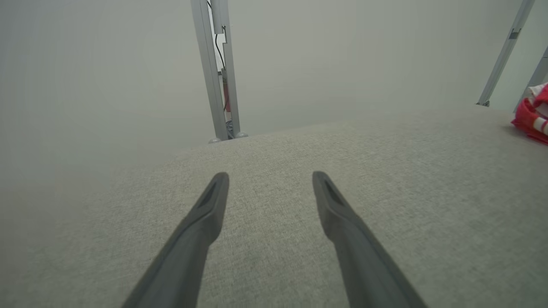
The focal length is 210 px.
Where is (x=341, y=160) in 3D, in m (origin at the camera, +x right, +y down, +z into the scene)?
(0.073, -0.003, 0.229)

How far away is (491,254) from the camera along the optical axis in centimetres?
12.9

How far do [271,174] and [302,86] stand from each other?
44.9 cm

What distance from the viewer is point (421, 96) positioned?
29.29 inches

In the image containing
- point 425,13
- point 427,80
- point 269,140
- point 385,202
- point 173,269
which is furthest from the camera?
point 427,80

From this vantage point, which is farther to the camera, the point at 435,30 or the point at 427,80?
the point at 427,80

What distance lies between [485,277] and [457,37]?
0.864 m

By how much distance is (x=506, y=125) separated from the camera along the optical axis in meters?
0.313

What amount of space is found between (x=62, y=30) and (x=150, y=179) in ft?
1.354

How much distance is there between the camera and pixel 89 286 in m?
0.119

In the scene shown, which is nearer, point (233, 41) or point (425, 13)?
point (233, 41)

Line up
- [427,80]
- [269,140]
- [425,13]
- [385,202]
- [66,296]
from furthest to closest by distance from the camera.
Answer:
[427,80]
[425,13]
[269,140]
[385,202]
[66,296]

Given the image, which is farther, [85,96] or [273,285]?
[85,96]

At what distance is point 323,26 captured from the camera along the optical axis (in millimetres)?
523

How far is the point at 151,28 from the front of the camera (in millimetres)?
414

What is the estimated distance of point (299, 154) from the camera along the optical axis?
0.245 m

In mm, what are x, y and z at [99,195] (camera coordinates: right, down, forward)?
(-167, 31, 195)

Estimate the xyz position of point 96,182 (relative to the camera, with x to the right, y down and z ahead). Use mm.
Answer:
(-188, 20, 214)

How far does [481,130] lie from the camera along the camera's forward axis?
0.295 meters

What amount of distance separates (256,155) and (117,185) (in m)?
0.147

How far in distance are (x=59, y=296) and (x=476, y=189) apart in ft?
1.060

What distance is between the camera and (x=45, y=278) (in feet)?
0.405

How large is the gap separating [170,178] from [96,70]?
0.391 metres
